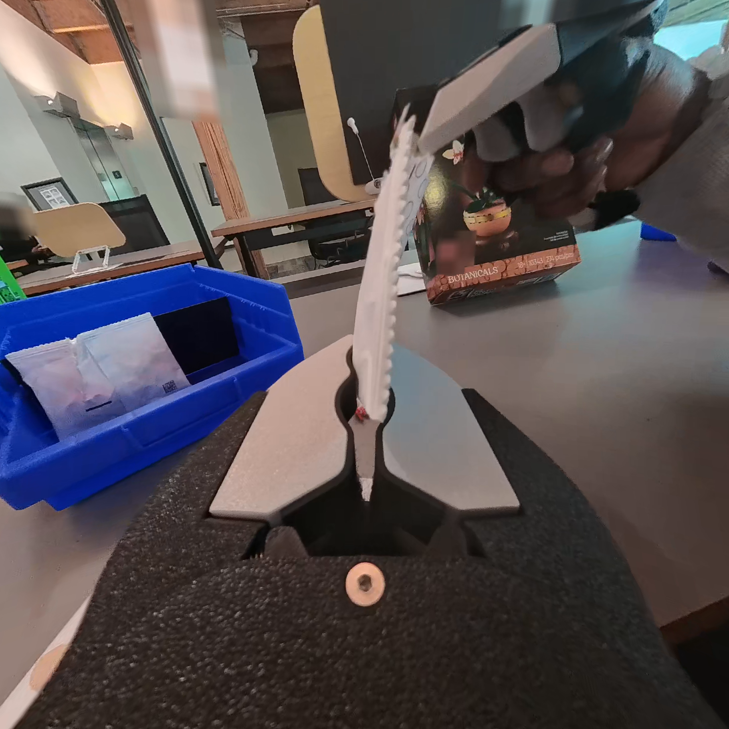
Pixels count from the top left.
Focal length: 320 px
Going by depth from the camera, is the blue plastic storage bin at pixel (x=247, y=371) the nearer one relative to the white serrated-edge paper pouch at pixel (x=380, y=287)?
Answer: No
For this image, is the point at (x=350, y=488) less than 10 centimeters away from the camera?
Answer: Yes
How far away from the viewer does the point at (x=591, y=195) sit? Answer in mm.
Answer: Along the camera's viewing axis, the point at (x=591, y=195) is 173 millimeters out.
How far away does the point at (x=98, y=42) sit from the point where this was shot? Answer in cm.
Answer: The range from the camera to the point at (x=98, y=42) is 470 centimeters.
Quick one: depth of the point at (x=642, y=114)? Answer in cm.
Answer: Measured from the camera, the point at (x=642, y=114) is 16 centimeters away.
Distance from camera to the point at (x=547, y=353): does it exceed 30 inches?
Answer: No
